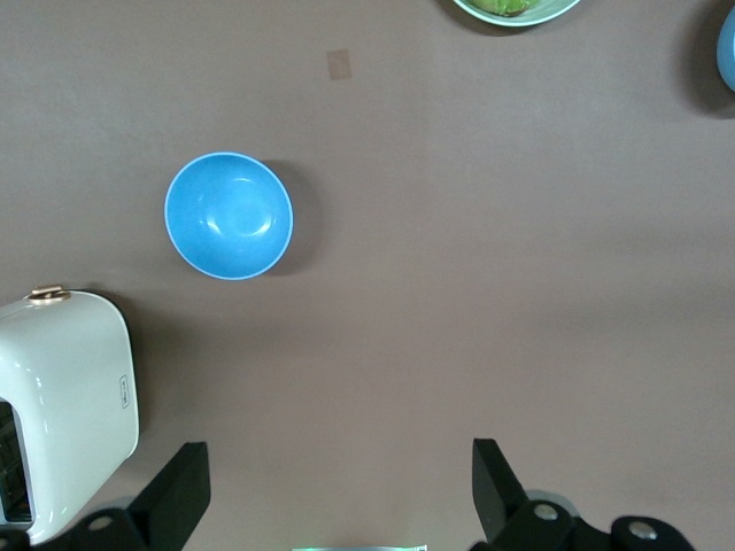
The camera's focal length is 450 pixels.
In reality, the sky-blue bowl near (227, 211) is 5 inches wide.
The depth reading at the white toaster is 17 inches.
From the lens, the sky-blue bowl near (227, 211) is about 20 inches away.
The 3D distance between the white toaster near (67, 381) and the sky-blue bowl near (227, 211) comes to 9 inches.
